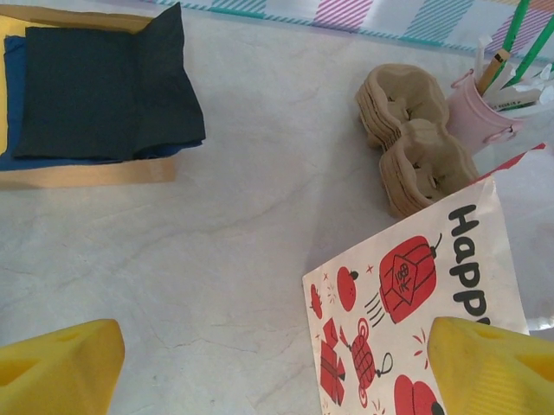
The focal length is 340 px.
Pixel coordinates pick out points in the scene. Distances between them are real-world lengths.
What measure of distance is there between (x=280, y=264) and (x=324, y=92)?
0.281m

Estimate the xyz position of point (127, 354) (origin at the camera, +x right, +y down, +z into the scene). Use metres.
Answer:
(-0.142, 0.143, 0.332)

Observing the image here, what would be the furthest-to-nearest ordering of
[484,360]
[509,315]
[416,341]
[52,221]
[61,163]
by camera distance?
[52,221] → [61,163] → [416,341] → [509,315] → [484,360]

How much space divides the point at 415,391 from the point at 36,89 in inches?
17.96

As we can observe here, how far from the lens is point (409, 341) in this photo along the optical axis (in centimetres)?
19.4

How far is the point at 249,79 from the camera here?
49.8cm

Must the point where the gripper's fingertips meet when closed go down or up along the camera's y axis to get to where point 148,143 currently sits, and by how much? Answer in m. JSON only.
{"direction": "up", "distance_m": 0.103}

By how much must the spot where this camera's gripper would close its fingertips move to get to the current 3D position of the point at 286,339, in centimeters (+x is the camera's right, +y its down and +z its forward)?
(1.4, 10.7, 27.7)

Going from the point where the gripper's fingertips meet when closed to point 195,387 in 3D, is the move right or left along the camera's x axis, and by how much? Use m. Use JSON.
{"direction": "left", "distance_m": 0.077}

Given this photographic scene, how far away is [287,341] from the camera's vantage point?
0.369 m

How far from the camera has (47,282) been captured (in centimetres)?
34.0

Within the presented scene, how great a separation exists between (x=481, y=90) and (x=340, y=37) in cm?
26.1

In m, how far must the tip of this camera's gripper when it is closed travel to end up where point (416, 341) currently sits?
0.129

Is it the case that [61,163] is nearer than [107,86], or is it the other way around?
[61,163]

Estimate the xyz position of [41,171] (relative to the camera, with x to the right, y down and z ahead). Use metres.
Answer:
(-0.230, -0.037, 0.337)

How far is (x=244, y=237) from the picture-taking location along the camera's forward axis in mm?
403

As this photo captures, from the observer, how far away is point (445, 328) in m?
0.086

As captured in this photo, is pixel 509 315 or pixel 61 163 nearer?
pixel 509 315

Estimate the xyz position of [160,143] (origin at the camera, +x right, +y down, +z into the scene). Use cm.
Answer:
(-11.5, -6.7, 34.8)

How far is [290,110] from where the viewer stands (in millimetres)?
491

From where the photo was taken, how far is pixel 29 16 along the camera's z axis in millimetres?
400

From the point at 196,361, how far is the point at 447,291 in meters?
0.265

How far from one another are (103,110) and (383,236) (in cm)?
33.0

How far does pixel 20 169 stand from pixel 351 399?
360 millimetres

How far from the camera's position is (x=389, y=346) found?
0.701 ft

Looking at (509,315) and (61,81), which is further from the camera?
(61,81)

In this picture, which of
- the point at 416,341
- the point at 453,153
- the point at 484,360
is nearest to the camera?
the point at 484,360
